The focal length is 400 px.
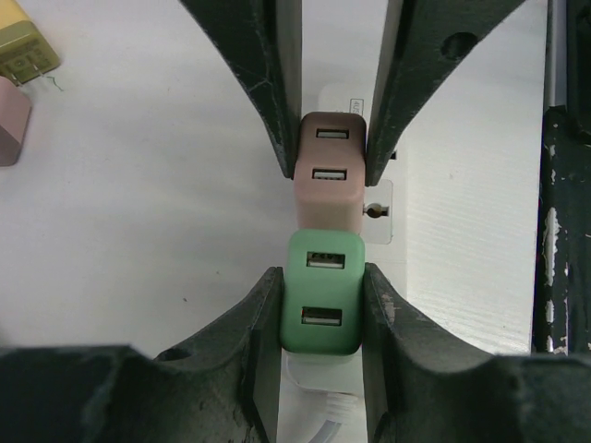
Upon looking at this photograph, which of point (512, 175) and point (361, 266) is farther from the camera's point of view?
point (512, 175)

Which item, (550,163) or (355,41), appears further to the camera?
(355,41)

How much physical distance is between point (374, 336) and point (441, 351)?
2.7 centimetres

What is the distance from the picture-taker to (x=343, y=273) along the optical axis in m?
0.13

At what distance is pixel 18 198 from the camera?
232 mm

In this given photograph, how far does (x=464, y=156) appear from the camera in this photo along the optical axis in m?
0.23

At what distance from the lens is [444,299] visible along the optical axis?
0.20 m

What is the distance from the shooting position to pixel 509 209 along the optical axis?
0.22 meters

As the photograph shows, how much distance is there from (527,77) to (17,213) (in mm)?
325

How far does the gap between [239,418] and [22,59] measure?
278 mm

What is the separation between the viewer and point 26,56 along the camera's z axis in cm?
25.5

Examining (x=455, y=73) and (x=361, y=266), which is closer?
(x=361, y=266)

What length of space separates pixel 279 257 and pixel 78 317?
0.334 feet

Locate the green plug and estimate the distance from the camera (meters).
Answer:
(322,318), 0.122 meters

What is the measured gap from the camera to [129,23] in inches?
11.34

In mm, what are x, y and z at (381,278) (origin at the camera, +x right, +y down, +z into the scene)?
(28, 18, 125)

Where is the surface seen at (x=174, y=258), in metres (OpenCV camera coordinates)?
(-0.062, 0.020, 0.214)

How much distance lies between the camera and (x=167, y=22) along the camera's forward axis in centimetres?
28.7
